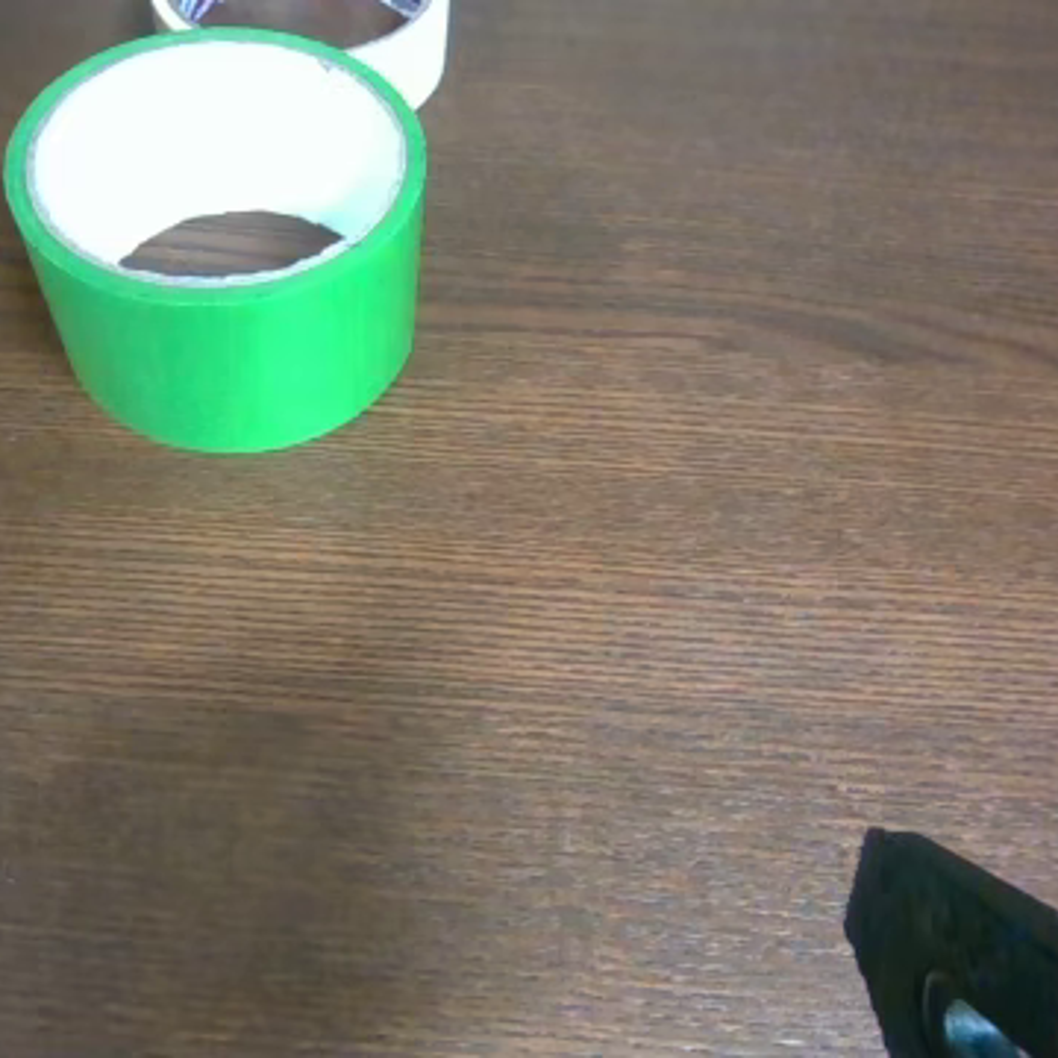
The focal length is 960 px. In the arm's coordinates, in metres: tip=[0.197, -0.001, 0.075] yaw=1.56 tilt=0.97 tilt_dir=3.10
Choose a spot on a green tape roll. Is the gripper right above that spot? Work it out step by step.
Green tape roll: pixel (218, 239)
Going straight down, the gripper lands at: (382, 974)
Gap right in the picture ≈ -0.049 m
Gap up in the picture ≈ 0.181 m
Picture right, in the arm's axes = (cos(yaw), sin(yaw)) = (cos(1.56), sin(1.56)) = (0.011, 1.000)
Picture up, in the arm's axes = (-sin(yaw), cos(yaw)) = (-1.000, 0.011)
Move = gap right × picture right + gap up × picture up = -0.049 × (0.011, 1.000) + 0.181 × (-1.000, 0.011) = (-0.182, -0.047) m
New position = tip + move = (0.197, -0.001) + (-0.182, -0.047) = (0.015, -0.048) m
Distance to move = √((-0.182)² + (-0.047)²) = 0.188 m
Lined up (within 0.02 m)? 0.188 ≥ 0.02, so no
